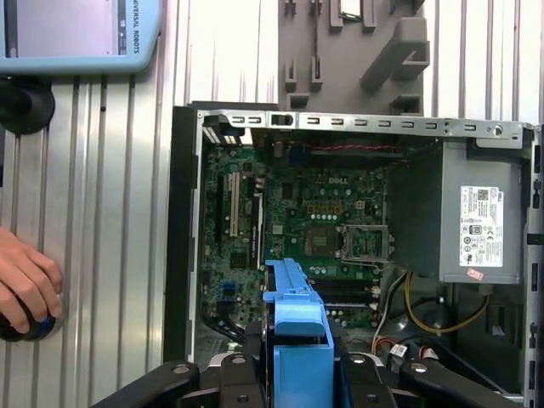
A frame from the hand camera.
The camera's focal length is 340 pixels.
Tell me the distance from the camera to the white printed sticker near (481, 231).
A) 8.0 inches
B) 12.7 inches
B)
depth of the teach pendant near (76, 34)
A) 92.1 inches
B) 30.9 inches
C) 53.3 inches
D) 17.9 inches
D)
How far does the grey power supply near (422, 213) lie from the point of view of this shot?
A) 14.4 inches
B) 26.5 inches
A)
what depth is pixel (432, 339) at
A) 10.8 inches
B) 17.4 inches
B)
What is the direct line distance between the grey power supply near (422, 213) and pixel (168, 44)?
A) 23.7 inches
B) 7.7 inches
C) 11.2 inches
D) 16.3 inches
D)
